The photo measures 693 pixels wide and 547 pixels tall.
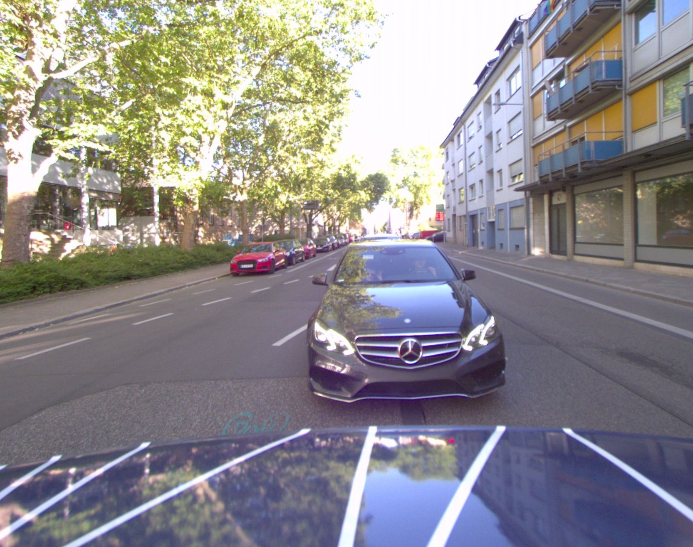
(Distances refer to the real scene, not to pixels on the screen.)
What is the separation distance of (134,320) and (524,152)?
20.6 m

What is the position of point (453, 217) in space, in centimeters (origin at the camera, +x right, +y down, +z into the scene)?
(1258, -661, 4291)

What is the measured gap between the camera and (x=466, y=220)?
3743cm

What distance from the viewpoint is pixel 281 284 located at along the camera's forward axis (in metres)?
13.7

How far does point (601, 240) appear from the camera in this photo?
52.2 feet

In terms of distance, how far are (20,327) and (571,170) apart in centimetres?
1649

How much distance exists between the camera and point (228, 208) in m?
51.8

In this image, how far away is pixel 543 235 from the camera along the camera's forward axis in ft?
65.5

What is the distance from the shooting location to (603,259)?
1406 centimetres

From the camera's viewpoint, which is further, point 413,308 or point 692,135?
point 692,135

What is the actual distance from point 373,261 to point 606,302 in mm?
6760

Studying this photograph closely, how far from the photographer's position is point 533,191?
19503 millimetres

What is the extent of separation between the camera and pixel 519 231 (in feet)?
73.0

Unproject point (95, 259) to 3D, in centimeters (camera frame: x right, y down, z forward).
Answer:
(-886, -56, 1423)

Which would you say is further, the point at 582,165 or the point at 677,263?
the point at 582,165

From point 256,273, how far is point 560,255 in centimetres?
1406

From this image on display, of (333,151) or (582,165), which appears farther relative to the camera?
(333,151)

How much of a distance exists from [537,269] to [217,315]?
12453mm

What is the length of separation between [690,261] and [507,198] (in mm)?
14837

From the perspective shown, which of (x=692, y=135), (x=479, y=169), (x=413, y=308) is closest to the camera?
(x=413, y=308)

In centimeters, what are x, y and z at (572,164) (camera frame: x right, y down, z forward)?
(837, -402, 1306)

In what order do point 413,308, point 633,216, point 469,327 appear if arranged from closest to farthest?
1. point 469,327
2. point 413,308
3. point 633,216

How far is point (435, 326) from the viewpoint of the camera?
342 centimetres
